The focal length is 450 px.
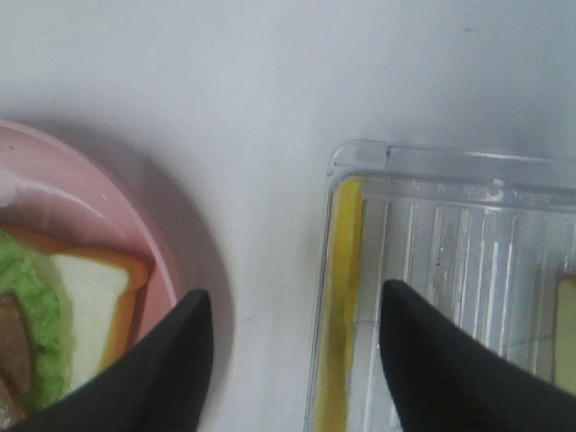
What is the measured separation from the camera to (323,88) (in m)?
0.205

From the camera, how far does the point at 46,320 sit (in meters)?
0.189

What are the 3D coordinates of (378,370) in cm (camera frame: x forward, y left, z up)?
(20.5, -4.0, -6.8)

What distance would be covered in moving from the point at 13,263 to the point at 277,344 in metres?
0.116

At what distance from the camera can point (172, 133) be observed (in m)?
0.213

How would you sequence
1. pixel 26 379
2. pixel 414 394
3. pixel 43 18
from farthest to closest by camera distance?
pixel 43 18, pixel 26 379, pixel 414 394

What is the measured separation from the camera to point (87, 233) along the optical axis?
21.0 centimetres

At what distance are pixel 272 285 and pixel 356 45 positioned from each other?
115 millimetres

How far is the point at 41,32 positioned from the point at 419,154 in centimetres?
18.8

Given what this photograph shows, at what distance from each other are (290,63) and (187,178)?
0.071 m

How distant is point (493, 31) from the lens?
0.644 feet

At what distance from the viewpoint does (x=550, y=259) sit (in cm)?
19.7

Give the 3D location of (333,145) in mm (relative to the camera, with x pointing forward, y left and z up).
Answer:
(205, -21, 32)

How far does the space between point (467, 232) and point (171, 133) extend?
0.464 ft

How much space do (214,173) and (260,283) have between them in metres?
0.055

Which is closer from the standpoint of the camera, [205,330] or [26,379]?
[205,330]

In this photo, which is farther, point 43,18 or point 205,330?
point 43,18

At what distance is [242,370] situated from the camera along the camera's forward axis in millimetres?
212

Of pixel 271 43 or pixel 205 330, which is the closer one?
pixel 205 330

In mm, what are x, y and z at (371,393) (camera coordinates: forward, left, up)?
(206, -37, -78)

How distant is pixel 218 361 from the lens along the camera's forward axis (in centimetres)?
21.3

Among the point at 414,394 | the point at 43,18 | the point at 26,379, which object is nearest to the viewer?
the point at 414,394

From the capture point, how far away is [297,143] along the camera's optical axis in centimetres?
20.6
